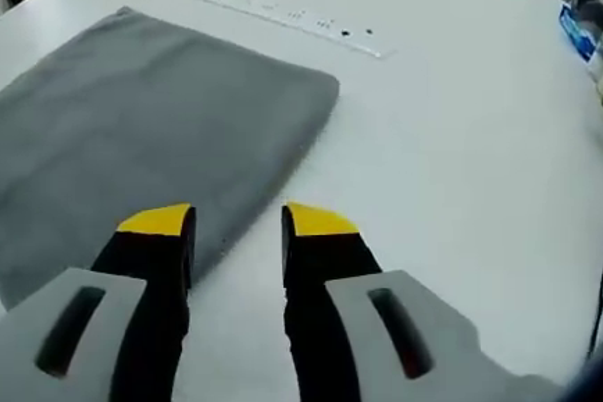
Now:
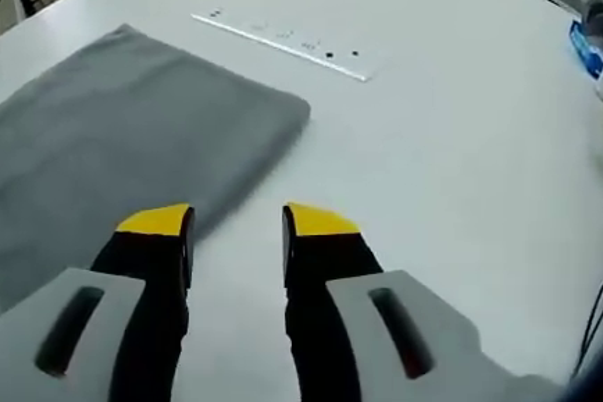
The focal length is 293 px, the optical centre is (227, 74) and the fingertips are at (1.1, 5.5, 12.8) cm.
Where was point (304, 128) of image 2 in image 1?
[333, 108]
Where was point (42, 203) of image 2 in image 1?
[51, 205]
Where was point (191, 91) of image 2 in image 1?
[210, 72]
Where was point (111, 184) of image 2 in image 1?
[130, 178]
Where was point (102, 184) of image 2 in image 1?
[119, 178]
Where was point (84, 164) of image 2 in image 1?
[93, 157]
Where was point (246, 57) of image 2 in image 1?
[262, 36]
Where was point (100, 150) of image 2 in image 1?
[112, 141]
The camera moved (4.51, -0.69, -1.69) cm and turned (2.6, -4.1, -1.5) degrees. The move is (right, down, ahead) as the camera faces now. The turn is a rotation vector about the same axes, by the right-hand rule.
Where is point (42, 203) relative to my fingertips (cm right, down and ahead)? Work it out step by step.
In image 1: (51, 205)
Lens distortion: too large to triangulate
Depth by eye: about 22.8 cm
Right of the camera: about -18.5 cm
Down from the camera: about 12.9 cm
Offset = (right, down, depth) - fingertips = (-18.5, 12.9, 22.8) - (1.1, 5.5, 12.8) = (-19.6, 7.4, 10.0) cm
If I closed now, would that point be between the fingertips? no
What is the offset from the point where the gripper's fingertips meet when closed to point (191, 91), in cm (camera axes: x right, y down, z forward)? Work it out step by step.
In image 1: (210, 72)
Lens distortion: small
With the camera's turn undone = (210, 72) rotated by (-2.6, 4.1, 1.5) degrees = (231, 85)
Disparity in x = 231 - 191 = 40 px
Pixels from centre = 231 - 227 = 4 px
Depth = (focal length * move right - pixels from centre * move ahead) / disparity = (293 * 4.51 - 4 * (-1.69)) / 40 = (1321.43 - (-6.76)) / 40 = 1328.19 / 40 = 33.2 cm
Right of the camera = (x - centre x) * depth / focal length = (191 - 227) * 33.2 / 293 = -4.1 cm
Down from the camera = (y - centre y) * depth / focal length = (91 - 74) * 33.2 / 293 = 1.9 cm
Offset = (right, down, depth) - fingertips = (-4.1, 1.9, 33.2) - (1.1, 5.5, 12.8) = (-5.2, -3.6, 20.4) cm
If I closed now, would that point be between the fingertips? no
